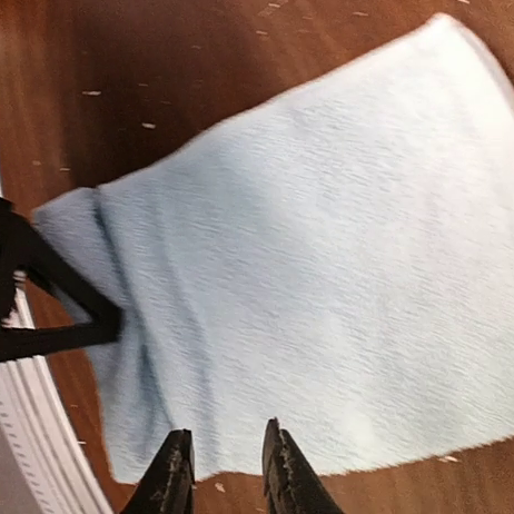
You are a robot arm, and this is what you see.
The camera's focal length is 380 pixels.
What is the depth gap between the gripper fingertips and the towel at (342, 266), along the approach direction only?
Approximately 2.5 inches.
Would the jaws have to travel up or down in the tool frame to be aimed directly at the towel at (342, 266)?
Up.
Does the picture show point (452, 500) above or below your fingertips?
Below.
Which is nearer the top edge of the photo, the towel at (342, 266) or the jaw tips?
The towel at (342, 266).
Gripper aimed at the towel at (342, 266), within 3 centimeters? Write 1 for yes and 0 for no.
0
